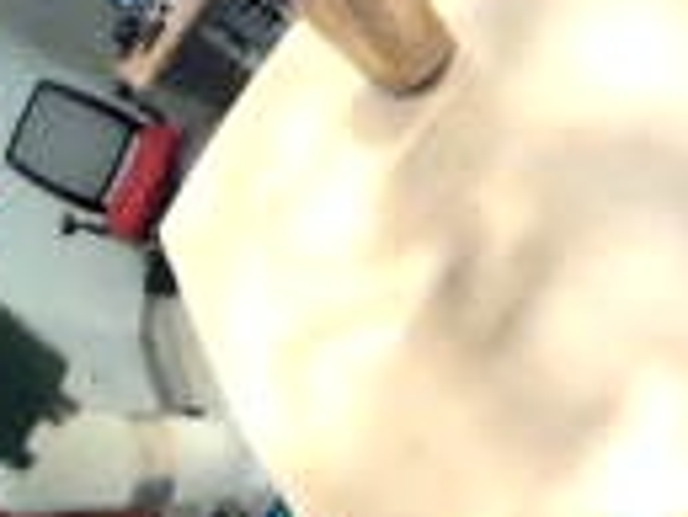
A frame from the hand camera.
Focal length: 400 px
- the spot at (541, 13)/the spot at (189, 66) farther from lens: The spot at (189, 66).
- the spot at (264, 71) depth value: 57 cm.
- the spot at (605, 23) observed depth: 23 cm.
